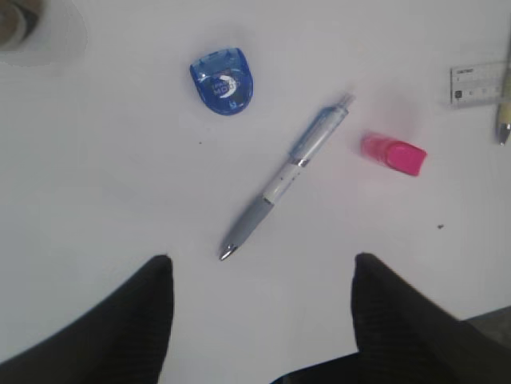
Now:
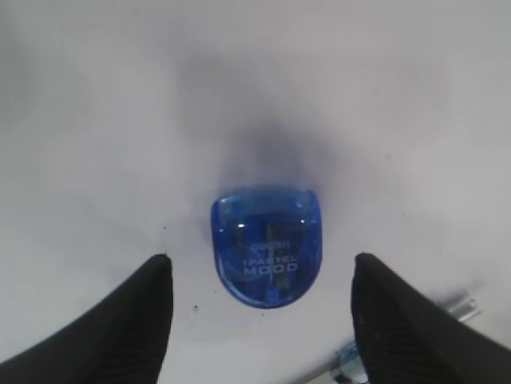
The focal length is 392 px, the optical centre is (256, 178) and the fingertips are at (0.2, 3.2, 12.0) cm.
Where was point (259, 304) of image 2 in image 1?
[228, 113]
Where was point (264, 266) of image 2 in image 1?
[223, 87]
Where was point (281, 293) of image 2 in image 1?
[237, 102]
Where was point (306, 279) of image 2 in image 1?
[247, 91]
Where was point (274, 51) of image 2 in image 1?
out of view
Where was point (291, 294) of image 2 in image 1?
[242, 101]
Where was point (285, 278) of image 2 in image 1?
[236, 93]
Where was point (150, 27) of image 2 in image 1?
out of view
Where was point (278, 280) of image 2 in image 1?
[233, 95]
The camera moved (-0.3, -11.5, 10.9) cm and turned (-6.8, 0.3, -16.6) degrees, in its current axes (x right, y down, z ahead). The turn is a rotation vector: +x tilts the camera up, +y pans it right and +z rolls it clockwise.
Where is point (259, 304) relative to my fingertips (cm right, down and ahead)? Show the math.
Match in image 1: (228, 113)
Lens distortion: small
Without the rotation = (228, 113) rotated by (6.8, -0.3, 16.6) degrees = (252, 59)
Shift in y = 59 - 304 = -245 px
Pixels from centre = 59 - 178 = -119 px
Depth = (focal length * move down - pixels from centre * move ahead) / shift = (392 * (-11.5) - (-119) * 10.9) / (-245) = (-4508 - (-1297.1)) / (-245) = -3210.9 / (-245) = 13.1 cm
Right of the camera = (x - centre x) * depth / focal length = (259 - 256) * 13.1 / 392 = 0.1 cm
Down from the camera = (y - centre y) * depth / focal length = (304 - 178) * 13.1 / 392 = 4.2 cm
Offset = (right, down, depth) - fingertips = (0.1, 4.2, 13.1) - (0.2, 3.2, 12.0) = (-0.1, 1.0, 1.1) cm
Between the fingers? maybe
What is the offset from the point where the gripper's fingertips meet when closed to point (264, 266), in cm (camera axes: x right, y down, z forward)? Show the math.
Match in image 1: (223, 87)
Lens distortion: small
Without the rotation = (223, 87) rotated by (6.8, -0.3, 16.6) degrees = (255, 31)
Shift in y = 31 - 266 = -235 px
Pixels from centre = 31 - 178 = -147 px
Depth = (focal length * move down - pixels from centre * move ahead) / shift = (392 * (-11.5) - (-147) * 10.9) / (-235) = (-4508 - (-1602.3)) / (-235) = -2905.7 / (-235) = 12.4 cm
Right of the camera = (x - centre x) * depth / focal length = (264 - 256) * 12.4 / 392 = 0.3 cm
Down from the camera = (y - centre y) * depth / focal length = (266 - 178) * 12.4 / 392 = 2.8 cm
Offset = (right, down, depth) - fingertips = (0.3, 2.8, 12.4) - (0.2, 3.2, 12.0) = (0.1, -0.4, 0.4) cm
Between the fingers? yes
